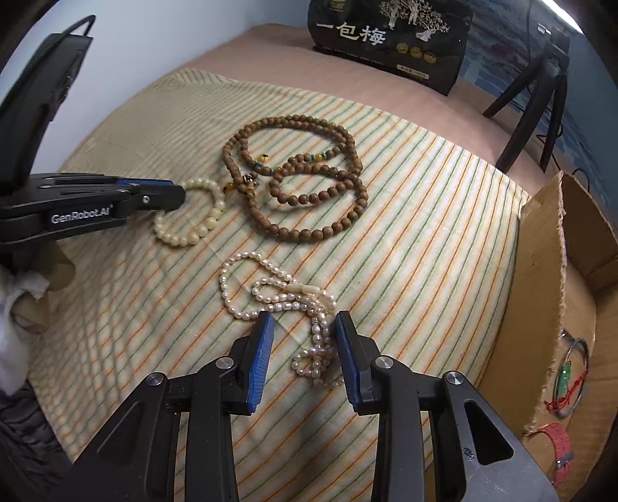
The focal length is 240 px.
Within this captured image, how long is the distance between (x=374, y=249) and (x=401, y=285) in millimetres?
26

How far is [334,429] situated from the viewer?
95 mm

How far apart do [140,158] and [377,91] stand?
266mm

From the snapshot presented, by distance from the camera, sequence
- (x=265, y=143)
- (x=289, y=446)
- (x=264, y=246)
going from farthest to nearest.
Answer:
(x=265, y=143) → (x=264, y=246) → (x=289, y=446)

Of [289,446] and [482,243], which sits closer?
[289,446]

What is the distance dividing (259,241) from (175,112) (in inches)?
8.66

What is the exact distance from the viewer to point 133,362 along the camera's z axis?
112 millimetres

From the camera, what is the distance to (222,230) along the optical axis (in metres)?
0.147

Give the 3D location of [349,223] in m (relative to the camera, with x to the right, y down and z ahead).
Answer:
(0.027, -0.019, 0.139)

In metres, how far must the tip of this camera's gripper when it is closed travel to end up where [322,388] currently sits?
0.039

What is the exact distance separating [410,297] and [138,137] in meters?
0.313

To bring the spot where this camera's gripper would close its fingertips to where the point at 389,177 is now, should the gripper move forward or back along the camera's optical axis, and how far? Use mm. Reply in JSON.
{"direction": "forward", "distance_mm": 22}

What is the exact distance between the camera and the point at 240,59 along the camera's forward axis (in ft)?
0.879

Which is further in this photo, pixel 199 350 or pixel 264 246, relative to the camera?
pixel 264 246

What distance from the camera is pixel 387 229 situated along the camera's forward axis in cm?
13.7

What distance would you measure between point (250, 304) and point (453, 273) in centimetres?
11.9

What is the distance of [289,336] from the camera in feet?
0.389

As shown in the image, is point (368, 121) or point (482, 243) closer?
point (482, 243)

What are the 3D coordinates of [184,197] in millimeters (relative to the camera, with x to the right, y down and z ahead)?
(-87, -42, 156)

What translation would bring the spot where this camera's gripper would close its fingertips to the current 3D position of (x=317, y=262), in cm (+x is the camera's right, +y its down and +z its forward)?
(0.7, -3.2, 0.5)

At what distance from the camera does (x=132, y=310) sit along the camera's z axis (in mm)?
126

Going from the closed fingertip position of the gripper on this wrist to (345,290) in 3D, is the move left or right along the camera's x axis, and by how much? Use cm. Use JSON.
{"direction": "right", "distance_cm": 2.1}

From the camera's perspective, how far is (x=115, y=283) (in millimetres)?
135

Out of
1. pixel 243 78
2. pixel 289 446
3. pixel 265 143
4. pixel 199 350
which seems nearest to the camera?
pixel 289 446

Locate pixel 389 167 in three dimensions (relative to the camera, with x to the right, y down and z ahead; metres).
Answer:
(0.062, -0.063, 0.154)

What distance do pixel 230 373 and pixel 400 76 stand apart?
1.217 feet

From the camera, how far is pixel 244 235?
145 mm
